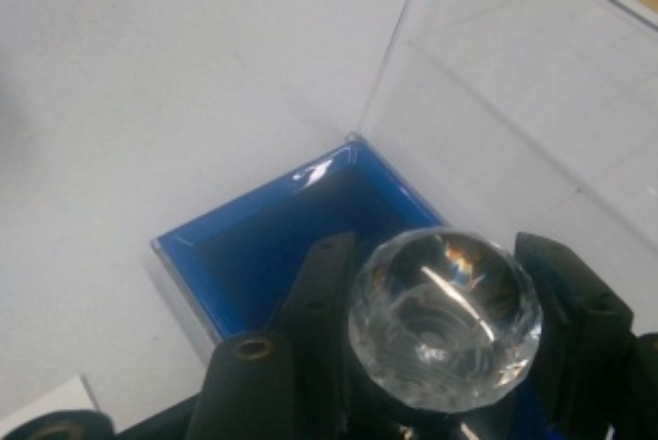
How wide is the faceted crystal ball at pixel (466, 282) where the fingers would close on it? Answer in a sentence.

The physical width of the faceted crystal ball at pixel (466, 282) comes out to 3 cm.

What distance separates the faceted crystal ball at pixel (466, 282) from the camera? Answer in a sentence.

The camera sees the faceted crystal ball at pixel (466, 282) at a depth of 9 cm.

